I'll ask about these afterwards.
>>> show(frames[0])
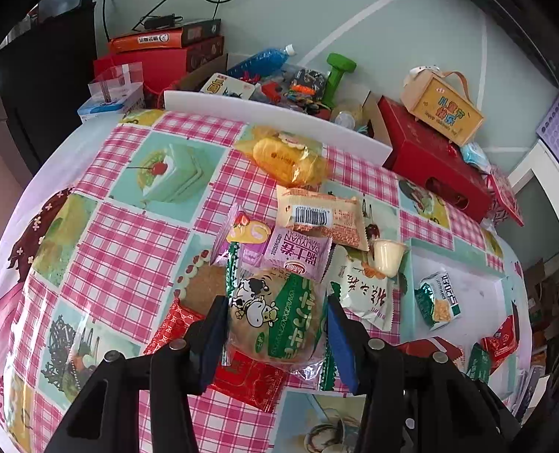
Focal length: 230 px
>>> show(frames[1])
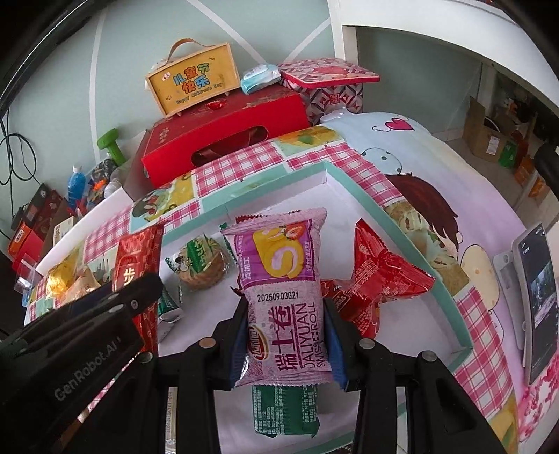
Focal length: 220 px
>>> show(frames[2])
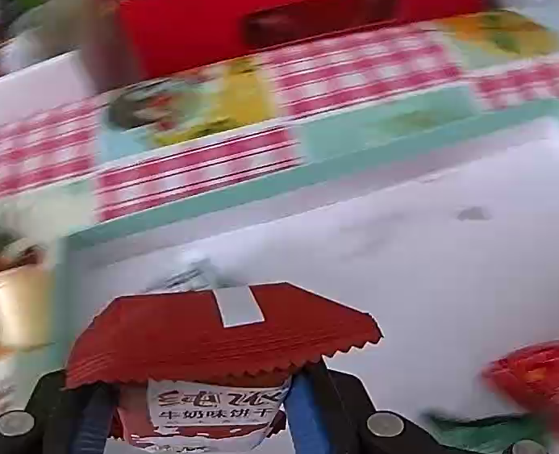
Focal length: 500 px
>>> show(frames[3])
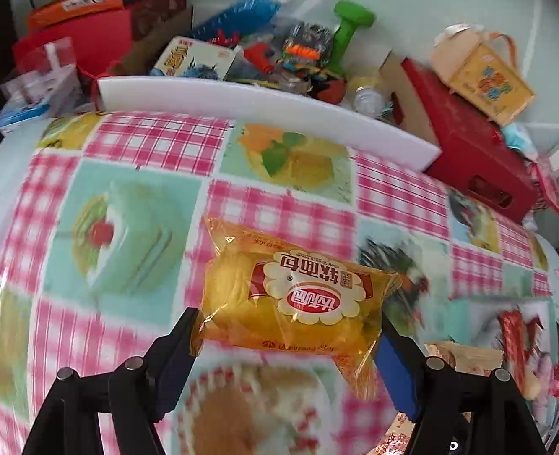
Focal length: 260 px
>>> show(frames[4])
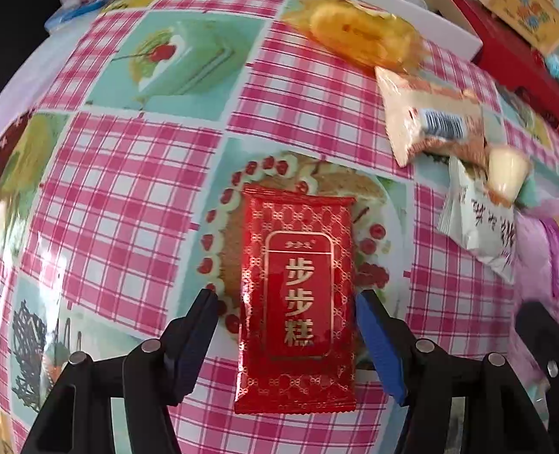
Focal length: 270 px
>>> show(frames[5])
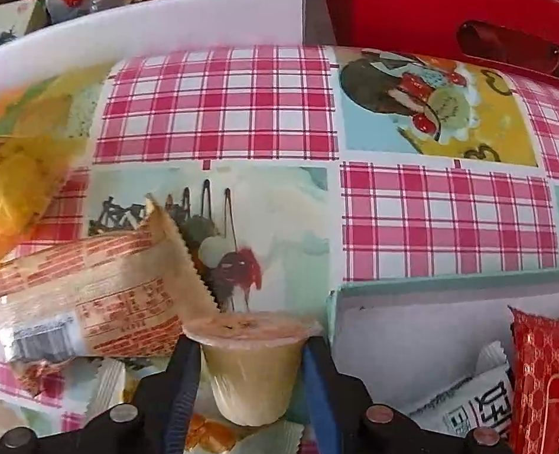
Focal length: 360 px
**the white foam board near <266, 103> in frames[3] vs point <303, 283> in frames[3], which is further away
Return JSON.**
{"answer": "white foam board near <266, 103> in frames[3]"}

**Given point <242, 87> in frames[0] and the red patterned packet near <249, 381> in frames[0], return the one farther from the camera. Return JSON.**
{"answer": "point <242, 87> in frames[0]"}

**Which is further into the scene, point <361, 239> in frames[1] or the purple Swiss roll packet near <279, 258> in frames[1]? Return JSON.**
{"answer": "point <361, 239> in frames[1]"}

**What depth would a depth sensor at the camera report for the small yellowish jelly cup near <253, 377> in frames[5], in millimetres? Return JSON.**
{"answer_mm": 106}

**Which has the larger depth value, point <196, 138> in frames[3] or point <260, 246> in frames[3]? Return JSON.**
{"answer": "point <196, 138> in frames[3]"}

